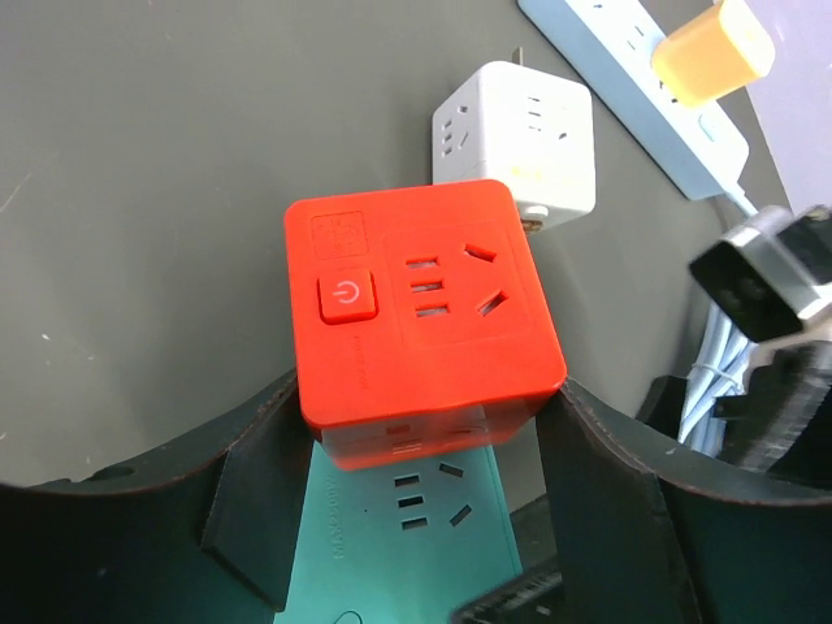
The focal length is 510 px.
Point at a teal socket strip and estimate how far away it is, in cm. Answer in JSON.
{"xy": [404, 521], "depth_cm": 16.6}
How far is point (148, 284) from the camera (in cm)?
19.0
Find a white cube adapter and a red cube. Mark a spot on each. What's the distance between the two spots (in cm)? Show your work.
White cube adapter: at (520, 130), depth ≈ 20.3 cm
Red cube: at (416, 313), depth ≈ 11.6 cm
Difference across the image ≈ 8.4 cm
Depth difference = 20.3 − 11.6 = 8.7 cm
Distance = √(difference across the image² + depth difference²) = √(8.4² + 8.7²) = 12.1 cm
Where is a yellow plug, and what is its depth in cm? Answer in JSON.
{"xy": [714, 50], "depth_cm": 25.9}
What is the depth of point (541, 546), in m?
0.201
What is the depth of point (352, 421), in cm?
10.6
